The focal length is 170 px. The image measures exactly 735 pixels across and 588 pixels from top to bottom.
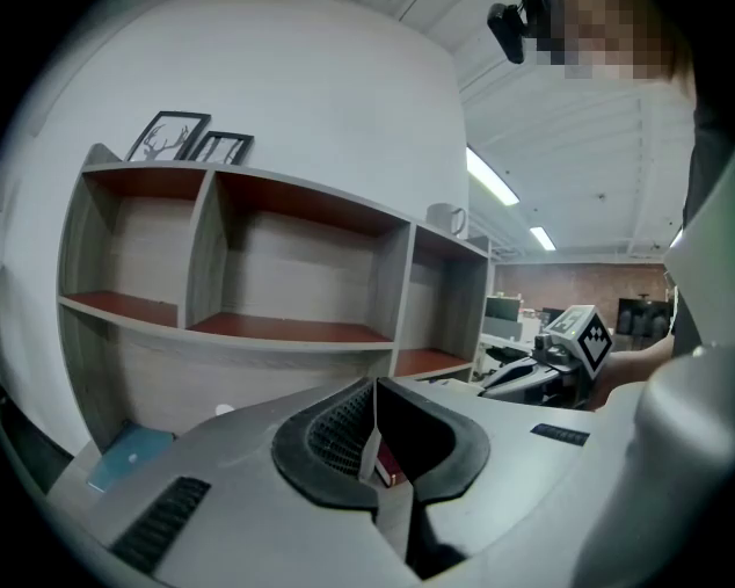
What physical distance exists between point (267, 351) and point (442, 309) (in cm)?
46.6

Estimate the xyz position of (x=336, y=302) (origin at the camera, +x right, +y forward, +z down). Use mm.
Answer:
(-65, 368, 17)

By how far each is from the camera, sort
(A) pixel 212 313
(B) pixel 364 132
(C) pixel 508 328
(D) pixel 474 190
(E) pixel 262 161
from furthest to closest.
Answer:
1. (D) pixel 474 190
2. (C) pixel 508 328
3. (B) pixel 364 132
4. (E) pixel 262 161
5. (A) pixel 212 313

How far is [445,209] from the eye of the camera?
14.22 inches

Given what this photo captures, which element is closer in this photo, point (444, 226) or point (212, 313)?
point (212, 313)

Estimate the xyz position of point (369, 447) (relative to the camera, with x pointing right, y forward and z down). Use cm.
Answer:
(0.2, 29.4, 31.6)

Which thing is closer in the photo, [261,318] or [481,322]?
[261,318]

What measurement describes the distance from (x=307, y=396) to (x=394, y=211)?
0.269m

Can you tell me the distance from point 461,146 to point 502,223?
3.130 meters

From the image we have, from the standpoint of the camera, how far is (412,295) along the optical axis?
0.452m

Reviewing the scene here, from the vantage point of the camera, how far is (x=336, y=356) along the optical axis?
1.230ft

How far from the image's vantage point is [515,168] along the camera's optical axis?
1.441m

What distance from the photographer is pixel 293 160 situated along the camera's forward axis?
303 mm

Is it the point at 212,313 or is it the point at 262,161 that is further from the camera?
the point at 262,161

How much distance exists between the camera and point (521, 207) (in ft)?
6.782

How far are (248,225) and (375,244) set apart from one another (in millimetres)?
265

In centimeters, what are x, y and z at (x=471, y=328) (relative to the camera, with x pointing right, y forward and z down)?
(26.6, 40.7, 9.0)

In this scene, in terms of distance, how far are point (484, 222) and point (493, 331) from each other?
215.1 centimetres

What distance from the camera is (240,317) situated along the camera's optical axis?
271mm

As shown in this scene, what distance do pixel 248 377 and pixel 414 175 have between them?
64.2cm

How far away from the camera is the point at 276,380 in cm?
32.5

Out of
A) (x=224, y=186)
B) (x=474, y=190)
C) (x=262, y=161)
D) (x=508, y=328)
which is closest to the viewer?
(x=224, y=186)

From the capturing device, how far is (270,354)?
317 millimetres
